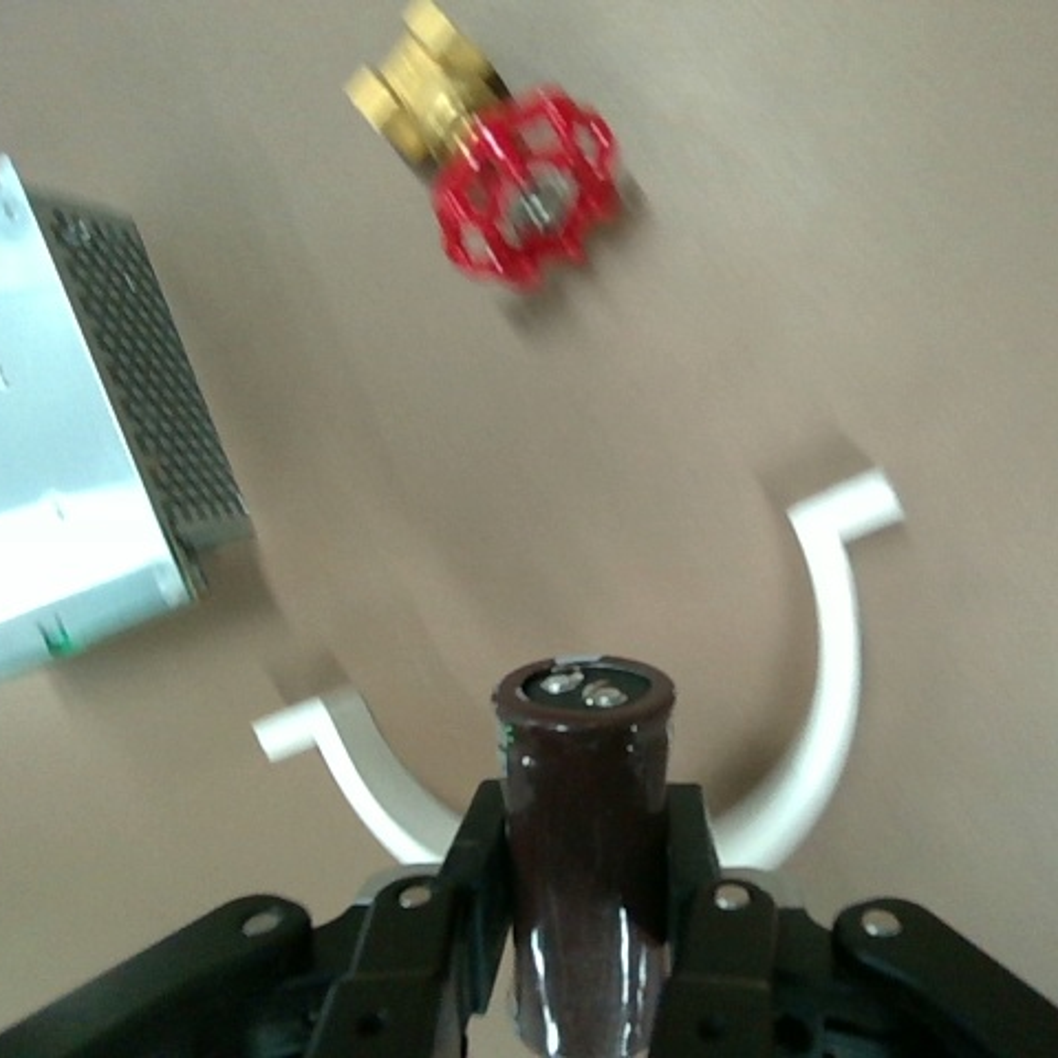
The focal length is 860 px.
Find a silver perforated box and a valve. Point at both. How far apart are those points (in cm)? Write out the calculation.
Silver perforated box: pixel (65, 419), depth ≈ 23.9 cm
Valve: pixel (510, 177), depth ≈ 20.0 cm
Gap across the image ≈ 14.2 cm
Depth gap = 23.9 - 20.0 = 3.9 cm
Total distance = √(gap across the image² + depth gap²) = √(14.2² + 3.9²) = 14.7 cm
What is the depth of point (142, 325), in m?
0.26
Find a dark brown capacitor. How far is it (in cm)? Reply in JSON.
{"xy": [585, 849], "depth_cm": 13.2}
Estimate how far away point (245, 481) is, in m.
0.27
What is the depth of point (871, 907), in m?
0.11
